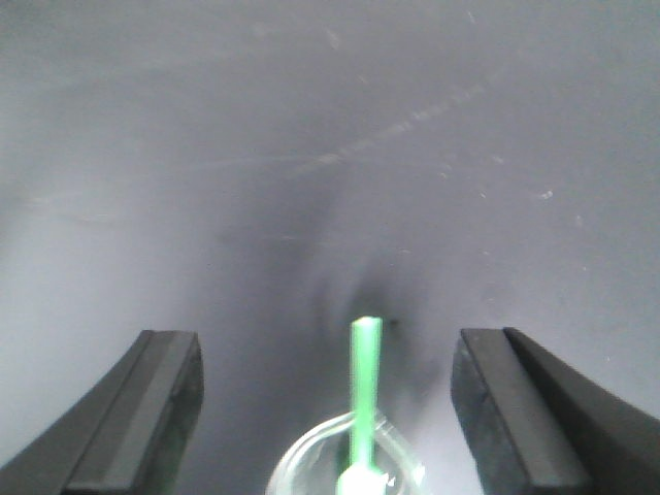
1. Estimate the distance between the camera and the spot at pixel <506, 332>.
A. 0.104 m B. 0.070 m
A. 0.104 m
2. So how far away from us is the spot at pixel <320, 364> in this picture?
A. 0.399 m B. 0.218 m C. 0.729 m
B. 0.218 m
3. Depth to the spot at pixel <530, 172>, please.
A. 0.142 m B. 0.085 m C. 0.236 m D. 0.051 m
C. 0.236 m
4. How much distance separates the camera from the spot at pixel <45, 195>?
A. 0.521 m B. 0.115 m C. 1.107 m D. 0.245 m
D. 0.245 m
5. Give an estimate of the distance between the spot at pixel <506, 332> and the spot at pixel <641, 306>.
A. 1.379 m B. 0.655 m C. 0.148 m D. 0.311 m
C. 0.148 m
